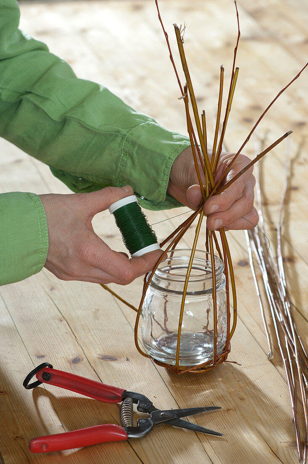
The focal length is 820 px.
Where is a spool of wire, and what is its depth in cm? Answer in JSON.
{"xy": [134, 226], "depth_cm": 74.5}
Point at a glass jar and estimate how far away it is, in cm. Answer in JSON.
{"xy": [193, 310], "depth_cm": 75.1}
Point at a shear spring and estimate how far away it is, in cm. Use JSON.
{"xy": [126, 412], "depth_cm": 70.0}
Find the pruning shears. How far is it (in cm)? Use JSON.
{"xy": [107, 397], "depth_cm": 72.4}
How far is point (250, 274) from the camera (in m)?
0.92
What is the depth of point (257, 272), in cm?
92.6
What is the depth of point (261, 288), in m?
0.90
